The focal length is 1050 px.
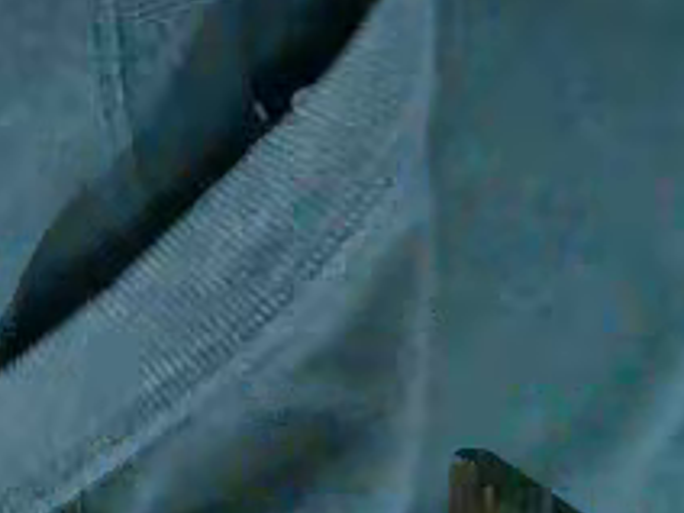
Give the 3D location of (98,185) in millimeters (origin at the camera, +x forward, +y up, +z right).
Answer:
(160, 11, -38)

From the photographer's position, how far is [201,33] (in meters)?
0.161

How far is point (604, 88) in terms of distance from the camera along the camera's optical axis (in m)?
0.199

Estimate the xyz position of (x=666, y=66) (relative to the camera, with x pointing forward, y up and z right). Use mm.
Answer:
(204, 35, 57)

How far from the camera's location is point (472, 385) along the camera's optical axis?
199mm

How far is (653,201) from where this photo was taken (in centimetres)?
20.8

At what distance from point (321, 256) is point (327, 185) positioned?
0.012 m

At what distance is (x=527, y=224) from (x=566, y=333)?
22 mm

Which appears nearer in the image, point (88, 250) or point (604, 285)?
point (88, 250)

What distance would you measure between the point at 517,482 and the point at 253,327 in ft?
0.284

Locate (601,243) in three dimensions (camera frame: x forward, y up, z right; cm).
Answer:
(20.5, 0.3, 4.5)

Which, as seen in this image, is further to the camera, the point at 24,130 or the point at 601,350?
the point at 601,350

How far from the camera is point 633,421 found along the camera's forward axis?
0.216 meters

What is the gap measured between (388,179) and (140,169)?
0.043m

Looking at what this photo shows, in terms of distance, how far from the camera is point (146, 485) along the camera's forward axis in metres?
0.172

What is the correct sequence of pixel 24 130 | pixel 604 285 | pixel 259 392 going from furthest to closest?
pixel 604 285 > pixel 259 392 > pixel 24 130

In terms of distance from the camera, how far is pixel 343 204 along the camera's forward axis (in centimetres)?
17.6

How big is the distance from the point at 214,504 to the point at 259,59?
74 mm

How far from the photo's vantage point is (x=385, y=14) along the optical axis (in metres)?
0.173

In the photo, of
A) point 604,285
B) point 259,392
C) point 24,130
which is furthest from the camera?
point 604,285

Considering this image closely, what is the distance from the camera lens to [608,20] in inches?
7.73

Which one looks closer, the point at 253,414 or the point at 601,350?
the point at 253,414

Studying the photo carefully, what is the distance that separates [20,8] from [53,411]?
62mm
